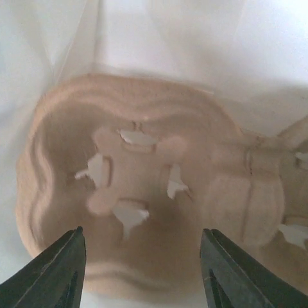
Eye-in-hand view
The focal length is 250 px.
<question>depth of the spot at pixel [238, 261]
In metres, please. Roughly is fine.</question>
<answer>~0.07 m</answer>
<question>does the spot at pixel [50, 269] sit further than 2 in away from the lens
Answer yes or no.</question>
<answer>Yes</answer>
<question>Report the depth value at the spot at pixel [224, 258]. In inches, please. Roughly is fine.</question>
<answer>~3 in</answer>
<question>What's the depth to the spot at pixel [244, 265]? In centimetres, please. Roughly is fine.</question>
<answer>~7 cm</answer>
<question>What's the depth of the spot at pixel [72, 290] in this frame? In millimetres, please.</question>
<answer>~81 mm</answer>
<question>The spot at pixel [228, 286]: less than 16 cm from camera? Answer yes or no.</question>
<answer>Yes</answer>
